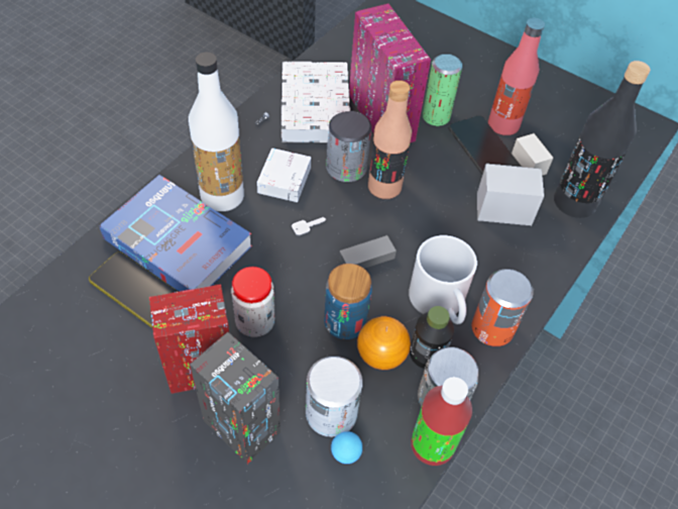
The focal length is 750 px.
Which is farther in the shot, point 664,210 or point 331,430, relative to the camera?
point 664,210

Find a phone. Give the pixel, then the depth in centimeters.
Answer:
(481, 143), 140.1 centimeters

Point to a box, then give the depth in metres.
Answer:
(284, 175), 1.304 metres

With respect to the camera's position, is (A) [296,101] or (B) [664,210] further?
(B) [664,210]

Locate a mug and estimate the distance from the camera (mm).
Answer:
[443,267], 1219 mm

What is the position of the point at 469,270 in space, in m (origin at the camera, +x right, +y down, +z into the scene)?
(0.202, 0.024, 1.164)

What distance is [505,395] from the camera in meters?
2.035

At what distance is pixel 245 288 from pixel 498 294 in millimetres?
361

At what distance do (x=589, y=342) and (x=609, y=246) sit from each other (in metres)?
0.445

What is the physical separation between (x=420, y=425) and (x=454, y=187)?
506 mm

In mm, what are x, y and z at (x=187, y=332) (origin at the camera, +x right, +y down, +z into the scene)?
(-197, 101, 961)

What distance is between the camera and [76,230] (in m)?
2.282

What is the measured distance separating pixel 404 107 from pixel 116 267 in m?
0.527

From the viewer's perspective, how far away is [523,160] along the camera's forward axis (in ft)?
4.480

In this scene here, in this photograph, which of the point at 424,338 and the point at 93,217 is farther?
the point at 93,217

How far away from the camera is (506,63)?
1.329 metres

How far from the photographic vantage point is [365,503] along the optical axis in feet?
3.318

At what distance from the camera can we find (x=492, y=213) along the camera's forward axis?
1.287 m

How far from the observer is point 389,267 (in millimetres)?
1239

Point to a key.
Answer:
(305, 226)

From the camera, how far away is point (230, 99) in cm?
264.9
